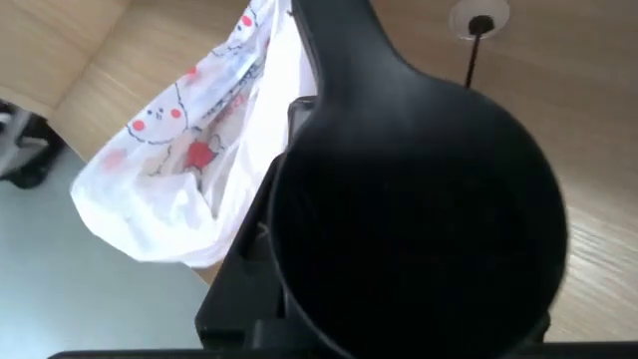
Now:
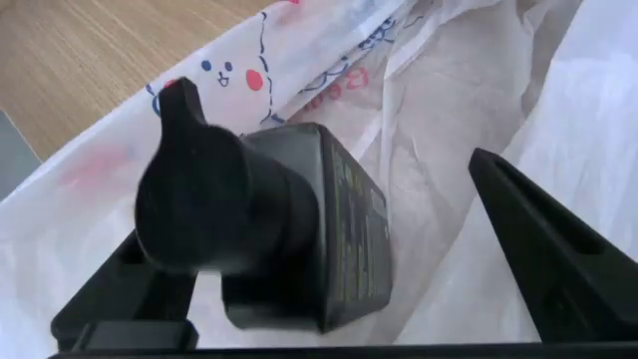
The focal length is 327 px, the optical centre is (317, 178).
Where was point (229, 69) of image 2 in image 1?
[162, 111]
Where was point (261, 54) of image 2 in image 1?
[179, 101]
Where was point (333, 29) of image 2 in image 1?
[219, 79]
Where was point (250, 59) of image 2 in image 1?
[173, 104]
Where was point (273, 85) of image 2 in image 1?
[187, 113]
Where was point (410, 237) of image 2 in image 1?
hidden
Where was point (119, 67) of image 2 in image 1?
[126, 118]
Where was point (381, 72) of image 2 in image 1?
[249, 95]
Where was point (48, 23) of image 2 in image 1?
[88, 101]
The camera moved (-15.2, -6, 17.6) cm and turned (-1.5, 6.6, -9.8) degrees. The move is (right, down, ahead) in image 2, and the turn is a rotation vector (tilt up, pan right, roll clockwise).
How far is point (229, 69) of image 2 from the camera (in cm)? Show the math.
Same point in image 1: (162, 111)
Lens distortion: small
Corrected for the turn = (162, 111) rotated by (1.5, -6.6, 9.8) degrees = (128, 67)
Shift in x = 128 − 229 = -101 px
Pixels from centre = 128 − 317 = -189 px
Depth = (focal length × move right − pixels from centre × move ahead) / shift = (327 × (-15.2) − (-189) × 17.6) / (-101) = (-4970.4 − (-3326.4)) / (-101) = -1644 / (-101) = 16.3 cm
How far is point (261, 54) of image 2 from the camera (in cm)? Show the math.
Same point in image 1: (179, 101)
Lens distortion: small
Corrected for the turn = (179, 101) rotated by (1.5, -6.6, 9.8) degrees = (148, 60)
Shift in x = 148 − 261 = -113 px
Pixels from centre = 148 − 317 = -169 px
Depth = (focal length × move right − pixels from centre × move ahead) / shift = (327 × (-15.2) − (-169) × 17.6) / (-113) = (-4970.4 − (-2974.4)) / (-113) = -1996 / (-113) = 17.7 cm
